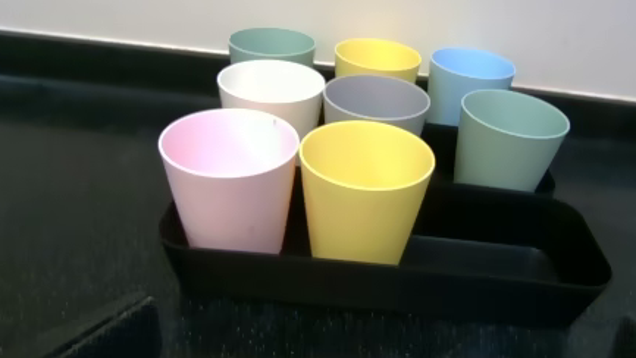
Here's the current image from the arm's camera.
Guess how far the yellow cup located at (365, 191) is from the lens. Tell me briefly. 9.3 in from the camera.
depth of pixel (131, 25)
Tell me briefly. It's about 19.5 in away.
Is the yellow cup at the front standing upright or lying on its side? It is standing upright with its open end facing up.
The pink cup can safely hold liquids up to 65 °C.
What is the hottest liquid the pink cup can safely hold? It can safely hold liquids up to 65 °C.
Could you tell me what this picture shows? Pastel-coloured cups in pink, yellow, white, grey, green and blue stand in rows with black trays on a dark surface, in front of a pale wall.
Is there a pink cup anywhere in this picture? Yes, there is a pale pink cup at the front left.
